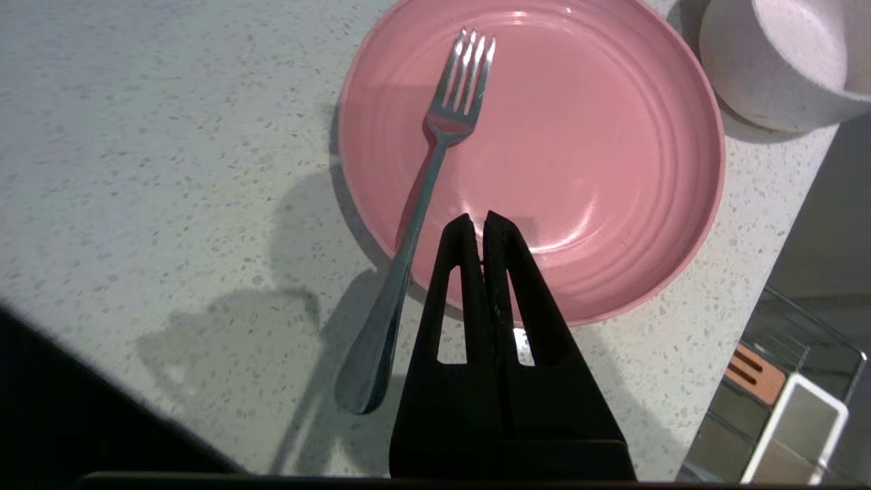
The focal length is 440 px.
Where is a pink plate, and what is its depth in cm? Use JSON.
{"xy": [585, 136], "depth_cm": 22.8}
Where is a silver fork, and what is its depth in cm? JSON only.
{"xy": [425, 197], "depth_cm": 20.0}
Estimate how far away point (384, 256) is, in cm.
21.9
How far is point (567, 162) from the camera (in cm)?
22.5
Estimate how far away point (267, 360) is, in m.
0.204
